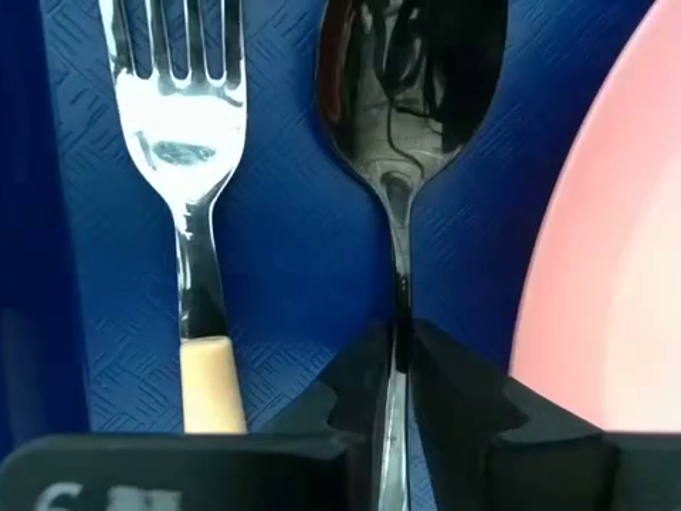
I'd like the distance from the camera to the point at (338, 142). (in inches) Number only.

3.7

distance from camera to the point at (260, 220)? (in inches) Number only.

3.9

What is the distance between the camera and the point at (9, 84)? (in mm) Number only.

80

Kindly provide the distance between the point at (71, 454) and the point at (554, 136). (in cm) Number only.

11.2

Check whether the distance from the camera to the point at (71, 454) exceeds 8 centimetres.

no

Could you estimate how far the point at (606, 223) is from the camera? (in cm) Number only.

10.4

